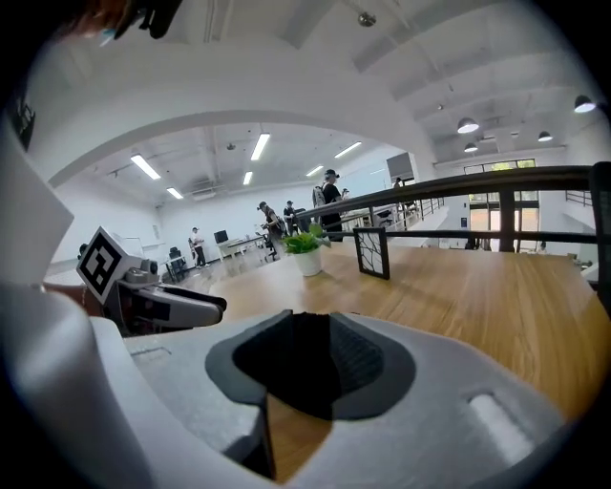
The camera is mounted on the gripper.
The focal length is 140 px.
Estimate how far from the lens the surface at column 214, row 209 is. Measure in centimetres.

Roughly 483.7 centimetres

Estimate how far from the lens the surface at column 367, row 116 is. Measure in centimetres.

Roughly 199.7 centimetres

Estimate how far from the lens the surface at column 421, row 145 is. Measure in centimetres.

Roughly 343.4 centimetres

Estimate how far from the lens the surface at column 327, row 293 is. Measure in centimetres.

Roughly 39.5 centimetres

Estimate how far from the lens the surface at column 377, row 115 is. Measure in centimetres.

Roughly 215.0 centimetres

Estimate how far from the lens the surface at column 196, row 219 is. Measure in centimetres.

Roughly 461.6 centimetres

